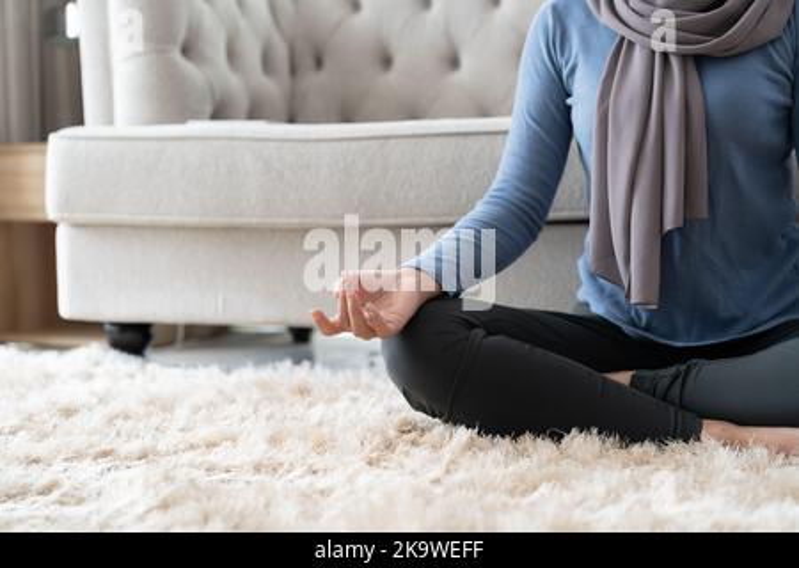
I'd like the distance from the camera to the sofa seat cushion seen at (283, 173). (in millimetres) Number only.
2528
